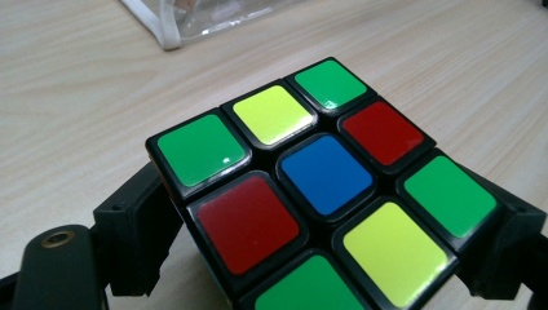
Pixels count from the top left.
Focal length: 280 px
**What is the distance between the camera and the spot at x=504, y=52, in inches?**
8.6 inches

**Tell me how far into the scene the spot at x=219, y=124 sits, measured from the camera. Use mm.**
74 millimetres

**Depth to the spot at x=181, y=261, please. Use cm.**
11.0 centimetres

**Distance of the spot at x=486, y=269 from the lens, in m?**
0.068 metres

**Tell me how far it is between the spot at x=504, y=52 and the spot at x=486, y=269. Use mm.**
227 millimetres

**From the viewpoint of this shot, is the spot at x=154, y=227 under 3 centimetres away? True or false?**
False

